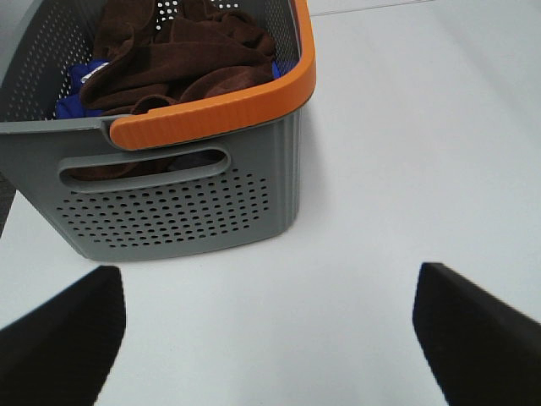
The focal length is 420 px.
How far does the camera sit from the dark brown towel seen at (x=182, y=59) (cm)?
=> That's 42.6 centimetres.
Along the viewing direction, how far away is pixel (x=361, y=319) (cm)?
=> 36.5 centimetres from the camera.
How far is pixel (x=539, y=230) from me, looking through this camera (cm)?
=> Maybe 41.1 centimetres.
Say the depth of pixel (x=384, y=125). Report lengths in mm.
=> I'd say 521 millimetres.
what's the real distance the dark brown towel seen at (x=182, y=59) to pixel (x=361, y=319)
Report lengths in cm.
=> I get 30.3 centimetres.
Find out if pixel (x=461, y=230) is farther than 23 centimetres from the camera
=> yes
